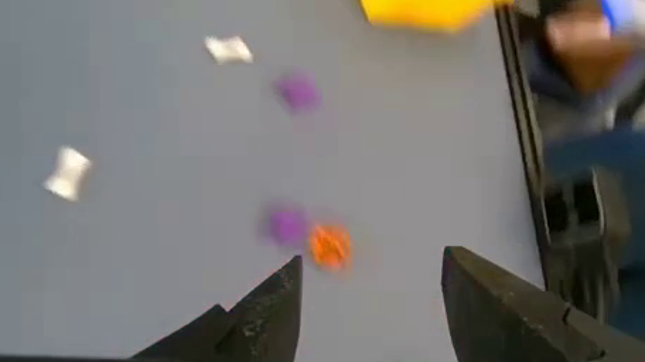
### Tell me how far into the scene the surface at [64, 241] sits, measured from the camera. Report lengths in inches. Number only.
8.7

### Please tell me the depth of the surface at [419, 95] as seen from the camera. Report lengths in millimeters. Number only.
354

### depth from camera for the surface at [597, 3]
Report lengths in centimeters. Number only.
71.3

